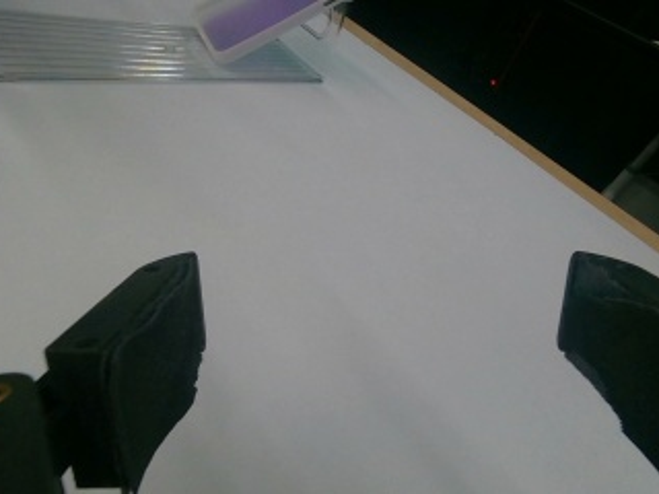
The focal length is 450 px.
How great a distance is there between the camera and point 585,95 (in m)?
1.529

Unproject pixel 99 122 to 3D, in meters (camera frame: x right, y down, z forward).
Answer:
(-0.130, -0.071, 0.256)

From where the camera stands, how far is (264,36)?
1.151 feet

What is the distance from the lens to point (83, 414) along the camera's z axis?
61 millimetres

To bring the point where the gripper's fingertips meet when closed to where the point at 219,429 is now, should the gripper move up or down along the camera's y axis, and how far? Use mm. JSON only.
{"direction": "down", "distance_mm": 56}

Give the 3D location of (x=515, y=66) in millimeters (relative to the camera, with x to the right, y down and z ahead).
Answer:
(722, -699, 1709)

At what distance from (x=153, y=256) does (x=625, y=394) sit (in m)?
0.180

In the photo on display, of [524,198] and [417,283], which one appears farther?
[524,198]

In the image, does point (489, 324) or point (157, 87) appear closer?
point (489, 324)

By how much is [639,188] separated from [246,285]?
163.0 cm

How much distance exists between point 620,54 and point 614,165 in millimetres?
676

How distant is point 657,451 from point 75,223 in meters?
0.214

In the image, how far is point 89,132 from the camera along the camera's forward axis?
0.812 feet

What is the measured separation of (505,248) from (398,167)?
96 millimetres

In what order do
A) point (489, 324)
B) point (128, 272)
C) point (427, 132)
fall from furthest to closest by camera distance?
point (427, 132) → point (489, 324) → point (128, 272)

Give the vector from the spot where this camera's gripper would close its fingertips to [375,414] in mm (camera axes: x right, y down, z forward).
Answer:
(7, 60, 66)

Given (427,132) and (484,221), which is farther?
(427,132)

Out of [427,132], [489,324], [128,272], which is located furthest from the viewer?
[427,132]

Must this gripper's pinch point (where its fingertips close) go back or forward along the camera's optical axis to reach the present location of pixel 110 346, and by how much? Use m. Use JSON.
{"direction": "back", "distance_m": 0.052}

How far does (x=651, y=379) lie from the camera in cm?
7.1

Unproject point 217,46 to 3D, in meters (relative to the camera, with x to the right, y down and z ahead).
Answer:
(-0.089, -0.160, 0.358)

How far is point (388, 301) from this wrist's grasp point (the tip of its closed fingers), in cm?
11.8

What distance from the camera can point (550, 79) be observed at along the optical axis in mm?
1622

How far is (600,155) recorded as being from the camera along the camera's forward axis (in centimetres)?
152.5

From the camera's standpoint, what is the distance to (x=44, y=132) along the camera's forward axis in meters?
0.236

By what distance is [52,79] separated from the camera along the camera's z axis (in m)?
0.272

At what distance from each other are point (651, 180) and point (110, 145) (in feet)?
5.432
